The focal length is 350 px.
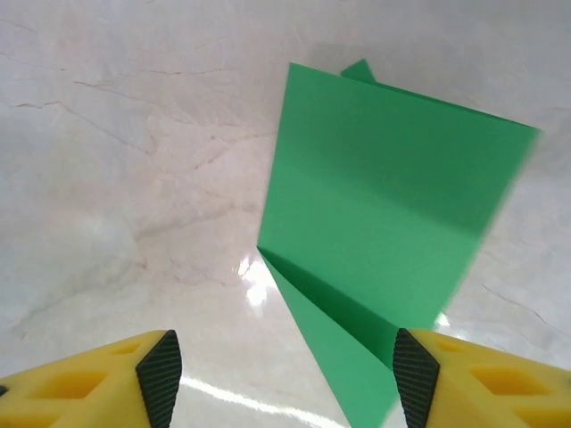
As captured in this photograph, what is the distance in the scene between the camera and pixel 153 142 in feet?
0.612

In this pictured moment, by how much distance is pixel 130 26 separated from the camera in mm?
173

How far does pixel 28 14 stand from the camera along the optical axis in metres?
0.183

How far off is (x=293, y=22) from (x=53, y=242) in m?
0.191

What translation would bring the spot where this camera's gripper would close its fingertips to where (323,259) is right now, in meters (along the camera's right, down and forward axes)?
(0.019, -0.014, 0.081)

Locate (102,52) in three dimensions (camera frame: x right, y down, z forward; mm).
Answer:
(-93, -85, 180)

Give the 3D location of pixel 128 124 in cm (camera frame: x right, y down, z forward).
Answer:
(-8.2, -4.9, 18.7)

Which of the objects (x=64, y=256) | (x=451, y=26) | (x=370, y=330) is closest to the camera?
(x=451, y=26)

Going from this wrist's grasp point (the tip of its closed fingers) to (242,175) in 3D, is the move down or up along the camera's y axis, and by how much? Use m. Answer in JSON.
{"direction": "up", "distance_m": 0.056}

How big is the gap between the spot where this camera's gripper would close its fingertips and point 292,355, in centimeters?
11.9

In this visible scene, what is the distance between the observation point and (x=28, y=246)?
0.734ft

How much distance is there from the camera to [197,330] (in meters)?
0.212

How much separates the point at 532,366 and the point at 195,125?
164mm

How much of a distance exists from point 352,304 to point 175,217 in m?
0.106

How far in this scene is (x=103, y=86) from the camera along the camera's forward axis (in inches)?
7.26

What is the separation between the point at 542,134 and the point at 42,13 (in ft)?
0.815

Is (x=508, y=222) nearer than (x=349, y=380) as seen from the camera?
Yes

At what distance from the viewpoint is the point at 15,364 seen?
255 mm

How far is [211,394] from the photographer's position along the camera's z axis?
0.731 ft

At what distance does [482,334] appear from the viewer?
175 millimetres

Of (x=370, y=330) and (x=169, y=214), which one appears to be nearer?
(x=370, y=330)

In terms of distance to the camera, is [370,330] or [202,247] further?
[202,247]

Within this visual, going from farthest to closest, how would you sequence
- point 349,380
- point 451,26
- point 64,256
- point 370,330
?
point 64,256 > point 349,380 > point 370,330 > point 451,26

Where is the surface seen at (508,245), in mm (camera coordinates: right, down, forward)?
(106, 14, 162)

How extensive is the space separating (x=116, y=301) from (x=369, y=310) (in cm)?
15.6

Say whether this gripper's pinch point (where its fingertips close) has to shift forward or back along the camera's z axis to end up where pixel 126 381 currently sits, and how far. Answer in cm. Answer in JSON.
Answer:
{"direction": "back", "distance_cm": 2.8}

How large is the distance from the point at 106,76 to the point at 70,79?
23 mm
